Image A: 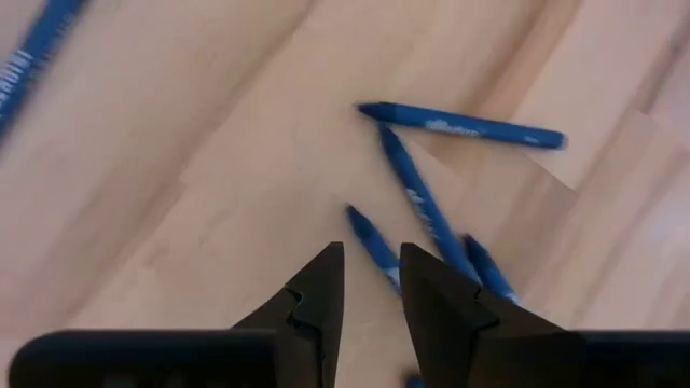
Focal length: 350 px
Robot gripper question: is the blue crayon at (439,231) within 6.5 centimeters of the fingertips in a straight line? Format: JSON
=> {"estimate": true}
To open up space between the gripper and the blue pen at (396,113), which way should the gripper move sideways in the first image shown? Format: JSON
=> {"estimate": "left"}
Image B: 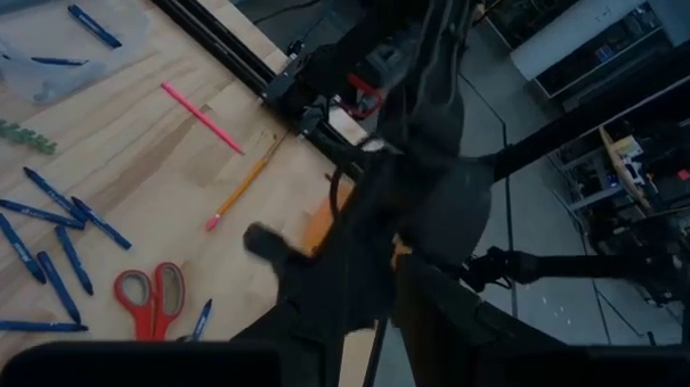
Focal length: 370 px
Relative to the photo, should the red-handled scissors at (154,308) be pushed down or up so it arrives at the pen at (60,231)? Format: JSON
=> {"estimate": "up"}
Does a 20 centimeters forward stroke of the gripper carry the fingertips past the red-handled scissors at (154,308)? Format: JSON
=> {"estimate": false}
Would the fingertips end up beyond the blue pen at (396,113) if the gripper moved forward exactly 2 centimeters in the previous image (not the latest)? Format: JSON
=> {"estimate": false}
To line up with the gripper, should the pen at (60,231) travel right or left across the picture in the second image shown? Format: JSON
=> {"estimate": "right"}
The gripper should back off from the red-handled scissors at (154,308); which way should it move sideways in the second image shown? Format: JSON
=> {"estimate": "right"}
